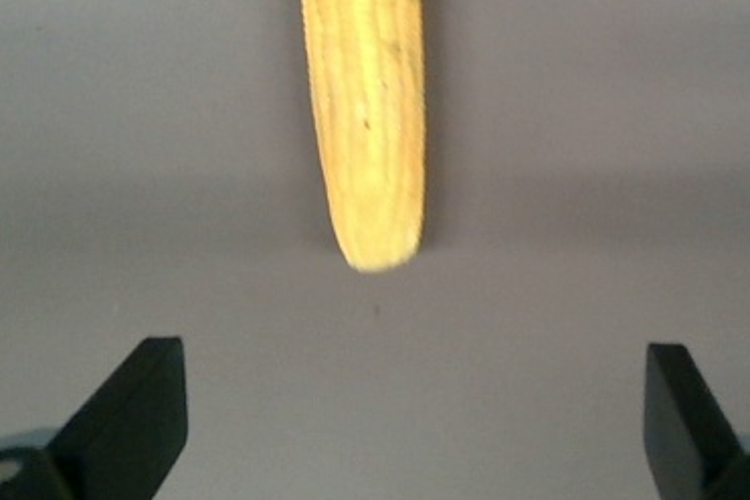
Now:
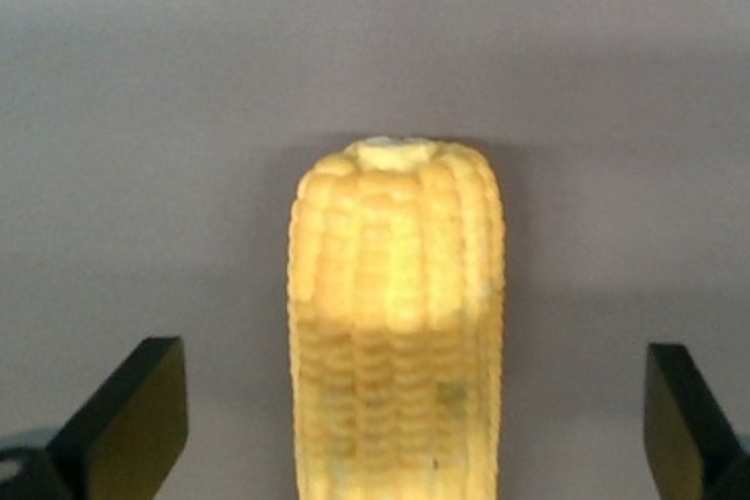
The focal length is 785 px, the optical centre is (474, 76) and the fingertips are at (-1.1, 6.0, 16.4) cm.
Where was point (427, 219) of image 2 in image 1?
out of view
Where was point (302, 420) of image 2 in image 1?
[313, 70]
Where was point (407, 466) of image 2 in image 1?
[369, 86]
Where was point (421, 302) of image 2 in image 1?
out of view
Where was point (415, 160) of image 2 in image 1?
out of view
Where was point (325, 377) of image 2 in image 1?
[323, 41]
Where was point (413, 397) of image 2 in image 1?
[369, 47]
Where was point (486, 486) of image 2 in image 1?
[415, 106]
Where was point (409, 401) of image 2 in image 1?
[367, 49]
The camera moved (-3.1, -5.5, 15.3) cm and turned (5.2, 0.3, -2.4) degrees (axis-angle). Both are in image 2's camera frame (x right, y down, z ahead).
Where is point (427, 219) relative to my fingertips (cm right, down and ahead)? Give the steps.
Match in image 1: out of view, so can't triangulate
Estimated depth ≈ 17.2 cm
Right of the camera = (x - centre x) · depth / focal length = (427 - 474) · 17.2 / 785 = -1.0 cm
Down from the camera = (y - centre y) · depth / focal length = (219 - 76) · 17.2 / 785 = 3.1 cm
Offset = (right, down, depth) - fingertips = (-1.0, 3.1, 17.2) - (-1.1, 6.0, 16.4) = (0.1, -2.9, 0.8) cm
Between the fingers? no
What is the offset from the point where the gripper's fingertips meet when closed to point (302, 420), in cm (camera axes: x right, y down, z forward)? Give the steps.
Match in image 1: (313, 70)
Lens distortion: small
Without the rotation = (313, 70) rotated by (-5.2, -0.3, 2.4) degrees = (307, 135)
Parallax in y = 135 - 420 = -285 px
Pixels from centre = 135 - 76 = 59 px
Depth = (focal length · move down - pixels from centre · move ahead) / parallax = (785 · (-5.5) - 59 · 15.3) / (-285) = (-4317.5 - 902.7) / (-285) = -5220.2 / (-285) = 18.3 cm
Right of the camera = (x - centre x) · depth / focal length = (302 - 474) · 18.3 / 785 = -4.0 cm
Down from the camera = (y - centre y) · depth / focal length = (420 - 76) · 18.3 / 785 = 8.0 cm
Offset = (right, down, depth) - fingertips = (-4.0, 8.0, 18.3) - (-1.1, 6.0, 16.4) = (-2.9, 2.0, 1.9) cm
Between the fingers? no
